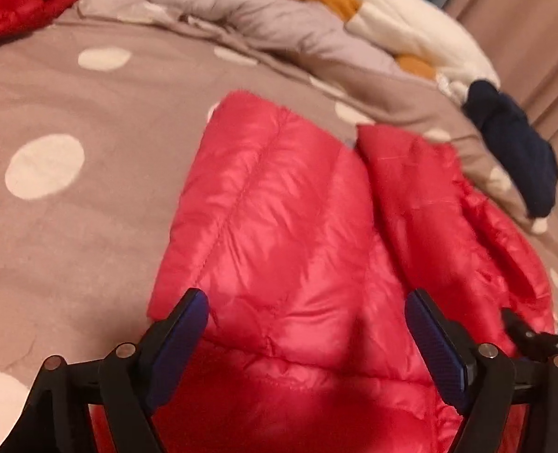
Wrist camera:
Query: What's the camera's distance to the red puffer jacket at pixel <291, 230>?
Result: Roughly 14.6 centimeters
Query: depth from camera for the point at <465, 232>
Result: Roughly 14.5 centimeters
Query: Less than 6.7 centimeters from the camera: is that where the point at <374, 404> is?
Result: No
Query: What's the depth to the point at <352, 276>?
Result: Roughly 15.2 centimeters
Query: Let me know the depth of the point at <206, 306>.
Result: Roughly 11.0 centimeters
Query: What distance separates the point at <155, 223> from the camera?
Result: Roughly 17.2 centimeters
